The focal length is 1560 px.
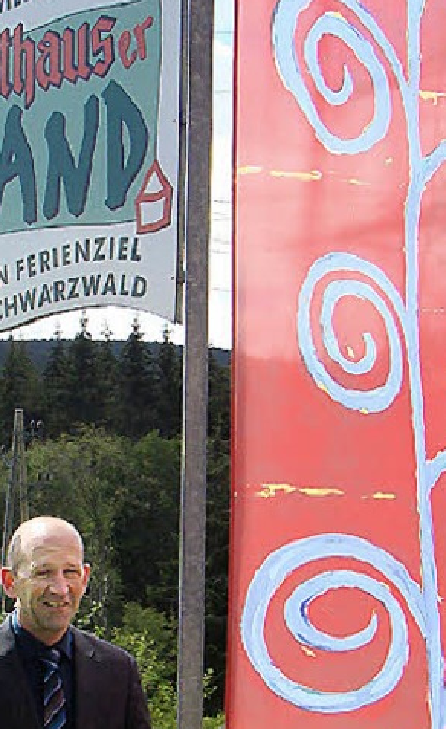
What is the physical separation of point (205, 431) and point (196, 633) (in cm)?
61

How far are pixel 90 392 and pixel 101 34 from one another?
69905 mm

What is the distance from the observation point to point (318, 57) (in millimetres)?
4179

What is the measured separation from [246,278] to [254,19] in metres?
0.68

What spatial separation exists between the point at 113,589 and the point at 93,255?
171ft

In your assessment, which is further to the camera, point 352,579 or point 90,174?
point 90,174

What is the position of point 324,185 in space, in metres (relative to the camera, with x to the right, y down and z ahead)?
(0.26, -0.46, 4.14)

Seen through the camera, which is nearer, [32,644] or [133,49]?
[32,644]

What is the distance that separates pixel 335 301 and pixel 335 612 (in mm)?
804

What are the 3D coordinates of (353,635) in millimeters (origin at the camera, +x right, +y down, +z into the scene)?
(340, 700, 4018)

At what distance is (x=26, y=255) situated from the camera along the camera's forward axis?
192 inches

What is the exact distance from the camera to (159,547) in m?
61.0

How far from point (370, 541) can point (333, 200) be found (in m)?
0.89

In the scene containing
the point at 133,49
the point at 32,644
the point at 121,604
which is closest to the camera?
the point at 32,644

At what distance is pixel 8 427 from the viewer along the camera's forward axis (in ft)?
235

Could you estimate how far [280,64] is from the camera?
13.6 feet

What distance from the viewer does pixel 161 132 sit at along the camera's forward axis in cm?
470

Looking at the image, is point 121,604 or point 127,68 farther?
point 121,604

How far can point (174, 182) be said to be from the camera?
4662 millimetres

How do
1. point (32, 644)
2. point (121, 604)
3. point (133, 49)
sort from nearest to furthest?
point (32, 644) < point (133, 49) < point (121, 604)

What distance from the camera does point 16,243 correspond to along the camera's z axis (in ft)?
16.1

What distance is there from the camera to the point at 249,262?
4.06m

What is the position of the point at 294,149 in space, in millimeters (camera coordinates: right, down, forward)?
(183, -554, 4130)
